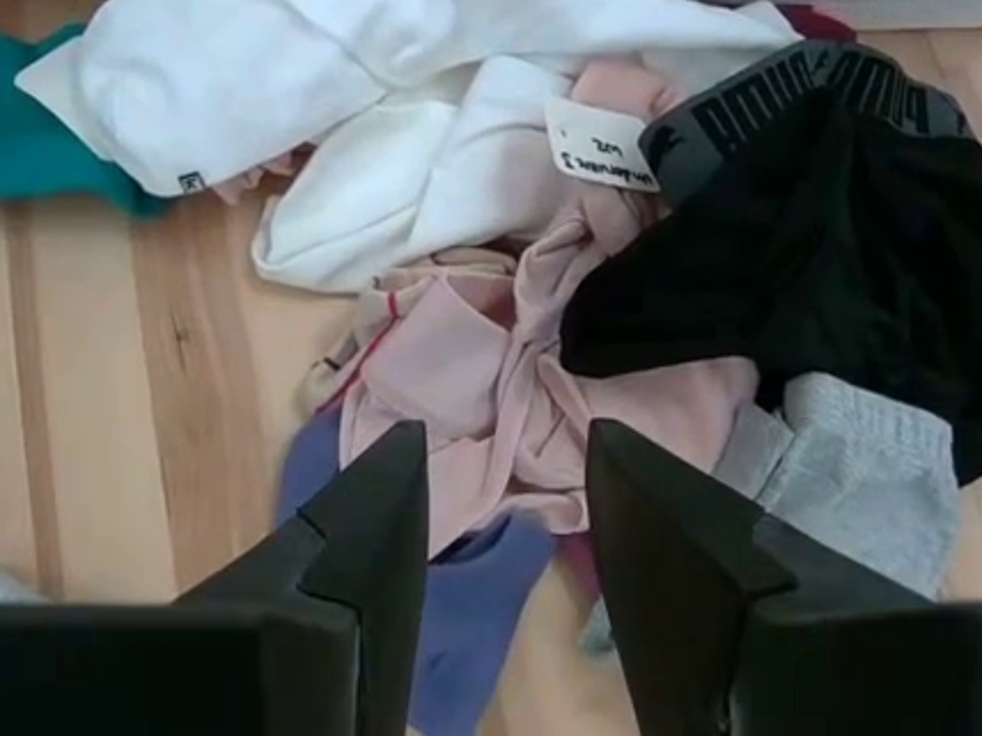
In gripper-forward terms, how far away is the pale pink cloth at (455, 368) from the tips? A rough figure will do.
That'd be 143 millimetres.
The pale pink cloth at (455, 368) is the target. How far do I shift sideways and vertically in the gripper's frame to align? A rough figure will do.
The alignment correction needed for the pale pink cloth at (455, 368) in the end effector's frame is 3 millimetres left and 49 millimetres down.
